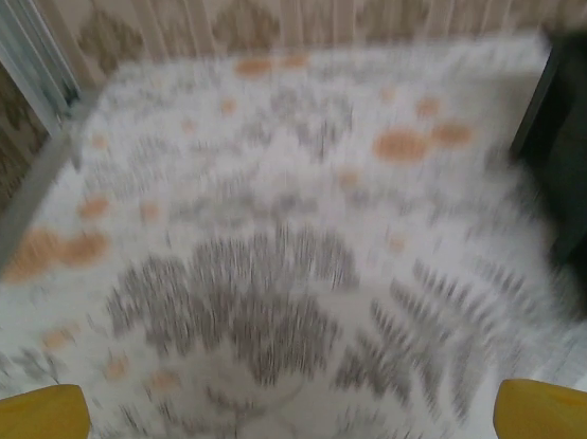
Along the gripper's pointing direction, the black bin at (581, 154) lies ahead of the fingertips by 152 mm.
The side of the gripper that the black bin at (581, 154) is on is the right.
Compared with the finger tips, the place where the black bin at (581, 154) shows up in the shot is higher.
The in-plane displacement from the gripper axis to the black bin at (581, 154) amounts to 159 mm right and 22 mm up.
